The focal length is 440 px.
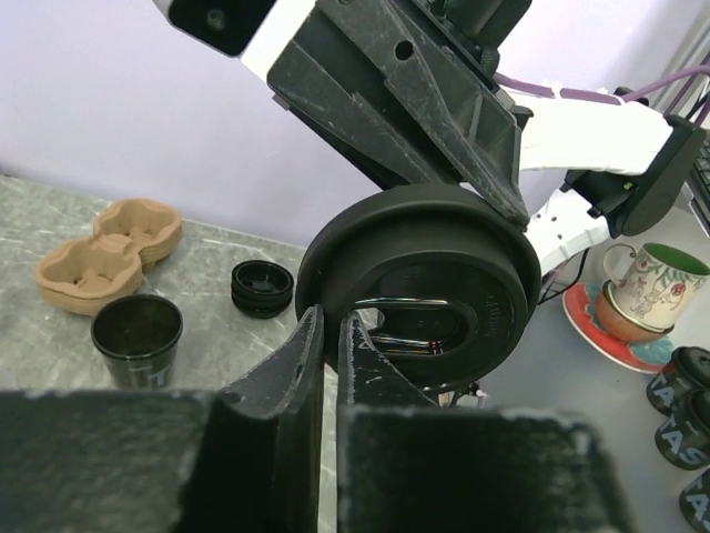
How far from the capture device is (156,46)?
0.62 metres

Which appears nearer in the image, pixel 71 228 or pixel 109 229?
pixel 109 229

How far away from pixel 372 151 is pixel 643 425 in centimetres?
71.7

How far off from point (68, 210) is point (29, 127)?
0.15 meters

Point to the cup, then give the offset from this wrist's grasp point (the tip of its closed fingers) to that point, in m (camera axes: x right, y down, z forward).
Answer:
(137,337), offset (-0.245, 0.061, 0.352)

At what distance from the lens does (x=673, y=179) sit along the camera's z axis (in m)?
0.41

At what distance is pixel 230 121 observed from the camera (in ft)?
2.25

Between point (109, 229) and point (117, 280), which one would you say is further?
point (109, 229)

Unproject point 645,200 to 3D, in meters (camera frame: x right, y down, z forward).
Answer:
(0.282, -0.067, 0.416)

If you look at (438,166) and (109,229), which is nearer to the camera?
(438,166)

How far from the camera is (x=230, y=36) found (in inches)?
7.37

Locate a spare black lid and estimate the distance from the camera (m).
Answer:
(263, 289), 0.632 m

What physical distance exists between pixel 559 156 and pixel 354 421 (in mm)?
380

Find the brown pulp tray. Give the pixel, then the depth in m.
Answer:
[105,251], 0.576 m

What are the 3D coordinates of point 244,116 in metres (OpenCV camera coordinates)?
(-0.171, -0.241, 0.680)

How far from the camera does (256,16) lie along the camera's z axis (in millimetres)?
180

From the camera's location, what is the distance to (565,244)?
1.483 ft

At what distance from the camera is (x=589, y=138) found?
0.36 m

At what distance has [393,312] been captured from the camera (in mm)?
147

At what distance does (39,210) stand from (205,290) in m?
0.31
